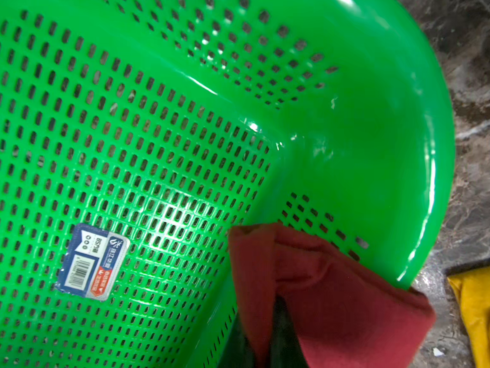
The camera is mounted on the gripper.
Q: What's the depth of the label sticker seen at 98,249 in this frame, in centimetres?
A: Maybe 15.9 centimetres.
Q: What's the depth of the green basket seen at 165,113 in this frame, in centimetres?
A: Maybe 14.1 centimetres.
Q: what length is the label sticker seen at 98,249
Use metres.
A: It comes to about 0.052 metres.
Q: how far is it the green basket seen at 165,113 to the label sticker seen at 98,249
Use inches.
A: The distance is about 4.2 inches.
